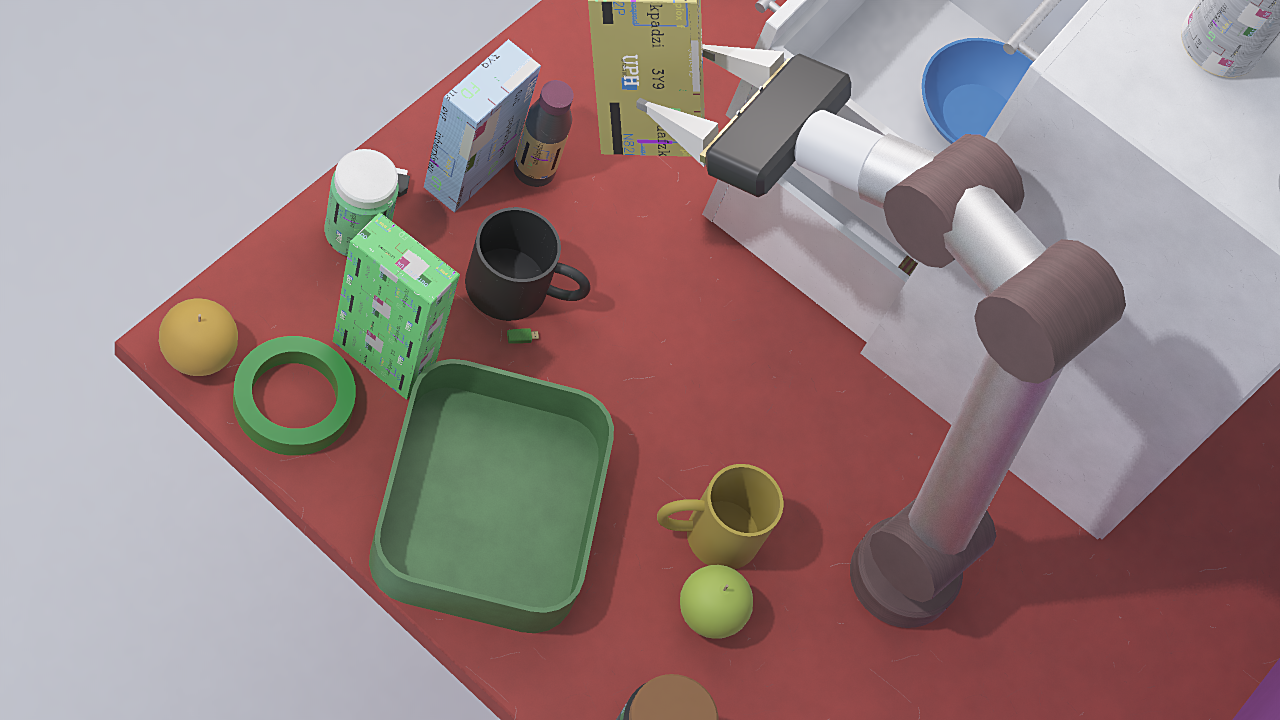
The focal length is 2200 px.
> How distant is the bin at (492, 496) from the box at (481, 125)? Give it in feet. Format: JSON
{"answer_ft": 1.1}
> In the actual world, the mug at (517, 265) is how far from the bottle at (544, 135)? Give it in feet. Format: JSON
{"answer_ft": 0.4}
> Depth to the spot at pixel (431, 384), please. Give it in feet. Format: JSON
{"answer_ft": 6.5}
